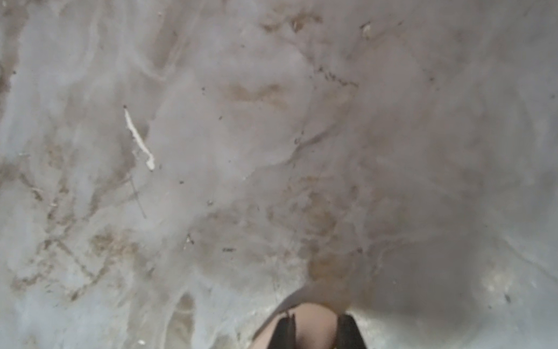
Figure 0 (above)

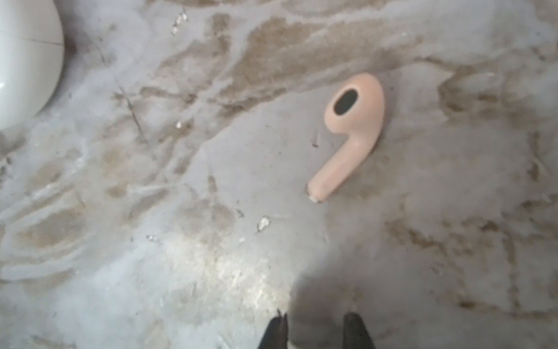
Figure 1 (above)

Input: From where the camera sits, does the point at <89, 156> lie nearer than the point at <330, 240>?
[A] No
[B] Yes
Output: [A]
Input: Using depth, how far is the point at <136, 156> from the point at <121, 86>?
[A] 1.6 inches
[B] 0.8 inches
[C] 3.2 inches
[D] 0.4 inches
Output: [B]
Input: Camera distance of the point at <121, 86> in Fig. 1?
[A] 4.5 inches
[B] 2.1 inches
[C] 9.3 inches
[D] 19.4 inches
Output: [A]
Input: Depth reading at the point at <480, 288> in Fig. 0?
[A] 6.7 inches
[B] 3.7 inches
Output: [B]
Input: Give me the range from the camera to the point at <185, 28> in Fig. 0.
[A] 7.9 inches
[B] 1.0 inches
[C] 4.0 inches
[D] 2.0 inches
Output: [C]
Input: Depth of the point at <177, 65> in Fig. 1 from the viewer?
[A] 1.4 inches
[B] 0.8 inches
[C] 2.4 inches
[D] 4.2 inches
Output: [D]
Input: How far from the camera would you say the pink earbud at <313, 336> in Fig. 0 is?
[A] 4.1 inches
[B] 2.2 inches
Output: [A]
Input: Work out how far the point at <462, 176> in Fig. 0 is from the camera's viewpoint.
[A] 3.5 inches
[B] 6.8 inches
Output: [A]
